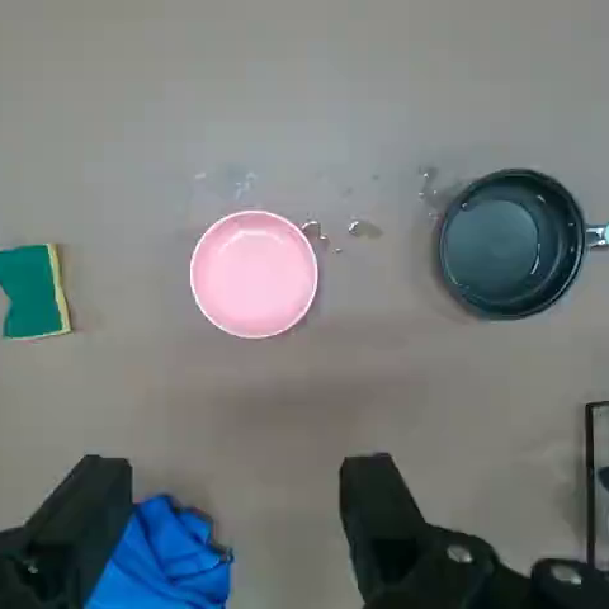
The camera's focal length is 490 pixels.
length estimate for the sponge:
11 cm
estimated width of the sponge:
6 cm
